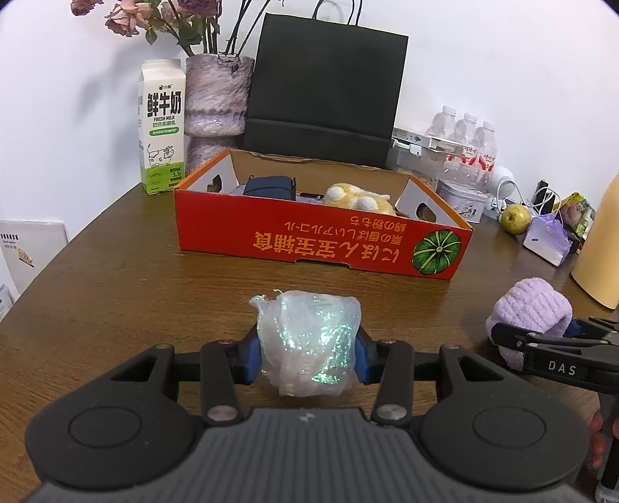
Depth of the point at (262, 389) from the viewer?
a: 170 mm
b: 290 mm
a
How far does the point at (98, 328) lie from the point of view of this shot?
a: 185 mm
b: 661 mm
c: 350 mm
a
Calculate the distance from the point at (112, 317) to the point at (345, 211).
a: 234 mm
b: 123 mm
a
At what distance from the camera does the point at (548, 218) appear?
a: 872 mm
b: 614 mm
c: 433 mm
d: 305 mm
c
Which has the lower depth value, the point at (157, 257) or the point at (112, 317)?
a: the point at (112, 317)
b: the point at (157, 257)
a
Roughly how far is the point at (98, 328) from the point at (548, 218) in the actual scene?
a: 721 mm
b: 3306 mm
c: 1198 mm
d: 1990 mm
a
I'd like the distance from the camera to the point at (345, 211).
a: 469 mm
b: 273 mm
b
